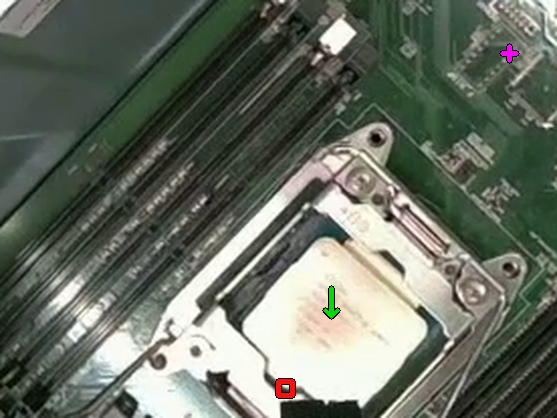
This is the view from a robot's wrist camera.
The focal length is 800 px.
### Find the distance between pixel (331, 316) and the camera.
0.236 meters.

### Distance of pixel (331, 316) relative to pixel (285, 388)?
0.026 meters.

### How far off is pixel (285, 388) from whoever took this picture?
0.240 meters.

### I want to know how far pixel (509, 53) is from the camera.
0.234 meters.

